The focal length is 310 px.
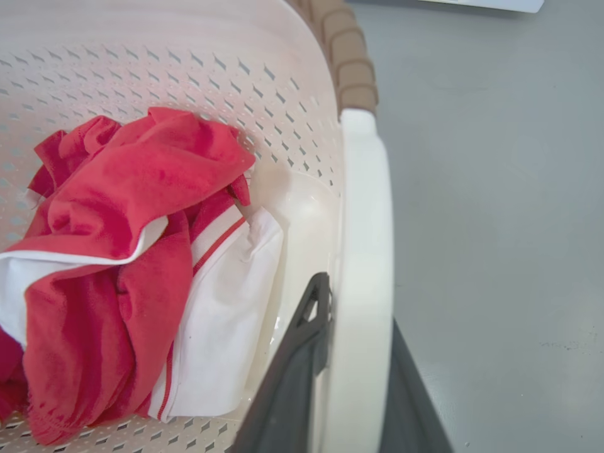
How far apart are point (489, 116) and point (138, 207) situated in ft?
0.723

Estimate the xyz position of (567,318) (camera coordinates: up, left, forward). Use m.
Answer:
(-0.058, -0.167, 0.174)

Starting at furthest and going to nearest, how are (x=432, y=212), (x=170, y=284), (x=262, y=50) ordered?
(x=432, y=212), (x=170, y=284), (x=262, y=50)

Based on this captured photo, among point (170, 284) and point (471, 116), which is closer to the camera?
point (170, 284)

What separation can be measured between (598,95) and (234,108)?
236 mm

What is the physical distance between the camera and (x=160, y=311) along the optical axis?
153 mm

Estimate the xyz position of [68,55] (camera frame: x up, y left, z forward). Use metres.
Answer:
(0.082, 0.112, 0.155)

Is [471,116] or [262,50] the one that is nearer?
[262,50]

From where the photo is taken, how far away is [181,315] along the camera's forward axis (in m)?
0.159

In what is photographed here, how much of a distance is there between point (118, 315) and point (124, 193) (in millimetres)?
59

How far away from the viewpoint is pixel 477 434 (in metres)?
0.181

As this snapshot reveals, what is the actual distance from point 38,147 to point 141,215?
0.119m

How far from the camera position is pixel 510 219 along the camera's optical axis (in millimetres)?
190

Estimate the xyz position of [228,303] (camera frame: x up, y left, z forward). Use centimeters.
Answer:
(-4.0, 3.8, 16.5)

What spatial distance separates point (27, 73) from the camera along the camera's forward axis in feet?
0.550

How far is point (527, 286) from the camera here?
183mm

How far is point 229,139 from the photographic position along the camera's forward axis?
17.2cm

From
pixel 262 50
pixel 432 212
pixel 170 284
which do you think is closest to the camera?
pixel 262 50

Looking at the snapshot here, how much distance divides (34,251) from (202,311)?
7.4 centimetres

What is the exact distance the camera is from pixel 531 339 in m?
0.179

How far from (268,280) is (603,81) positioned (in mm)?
257

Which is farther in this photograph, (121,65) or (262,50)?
(121,65)

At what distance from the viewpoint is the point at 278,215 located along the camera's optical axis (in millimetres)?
191
